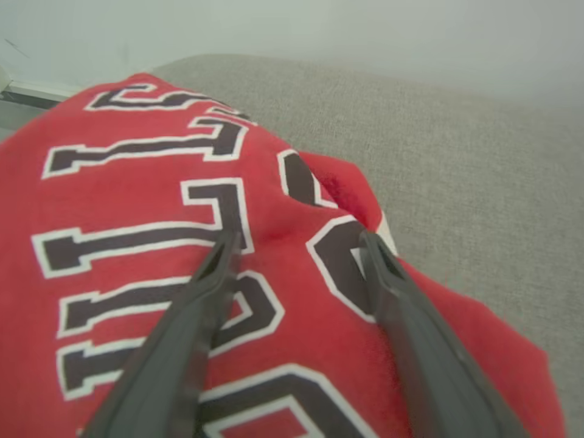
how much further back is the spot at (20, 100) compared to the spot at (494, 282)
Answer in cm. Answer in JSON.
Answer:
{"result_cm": 51}
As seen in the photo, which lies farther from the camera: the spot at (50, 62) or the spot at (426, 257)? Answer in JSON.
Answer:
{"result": "spot at (50, 62)"}
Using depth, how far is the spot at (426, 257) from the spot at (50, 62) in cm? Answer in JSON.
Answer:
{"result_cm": 78}
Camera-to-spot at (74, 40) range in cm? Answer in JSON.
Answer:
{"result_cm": 50}
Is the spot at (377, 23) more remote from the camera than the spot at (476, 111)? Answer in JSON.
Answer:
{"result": true}
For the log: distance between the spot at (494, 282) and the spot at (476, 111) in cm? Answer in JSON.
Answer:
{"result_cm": 13}
